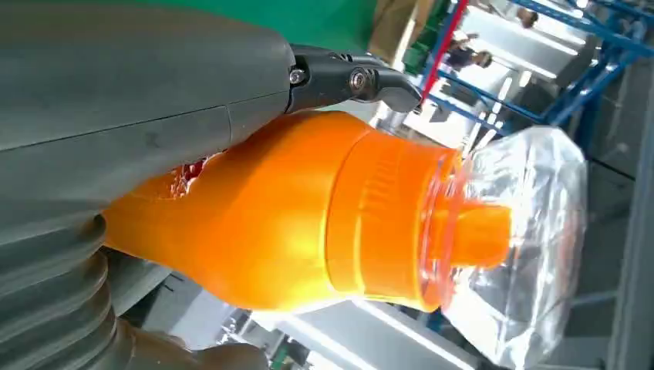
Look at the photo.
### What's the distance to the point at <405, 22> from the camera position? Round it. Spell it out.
eighty-two centimetres

